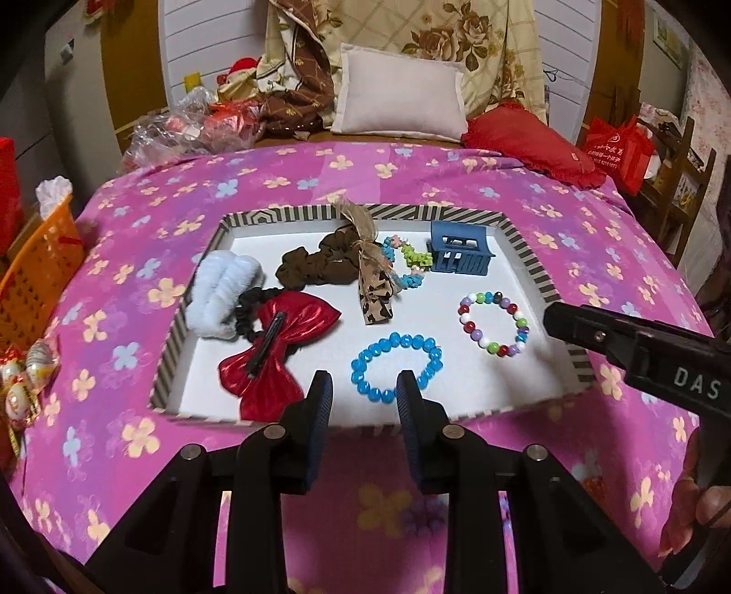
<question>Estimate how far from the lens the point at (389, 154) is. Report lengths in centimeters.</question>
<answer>46.6 centimetres</answer>
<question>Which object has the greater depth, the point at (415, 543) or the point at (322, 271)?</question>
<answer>The point at (322, 271)</answer>
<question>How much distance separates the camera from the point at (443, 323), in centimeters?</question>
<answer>23.6 centimetres</answer>
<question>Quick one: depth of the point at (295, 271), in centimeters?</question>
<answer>24.7 centimetres</answer>
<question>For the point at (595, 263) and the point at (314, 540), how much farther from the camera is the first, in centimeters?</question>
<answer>18.2 centimetres</answer>
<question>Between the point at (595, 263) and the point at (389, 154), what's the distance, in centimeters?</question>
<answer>39.9 centimetres</answer>
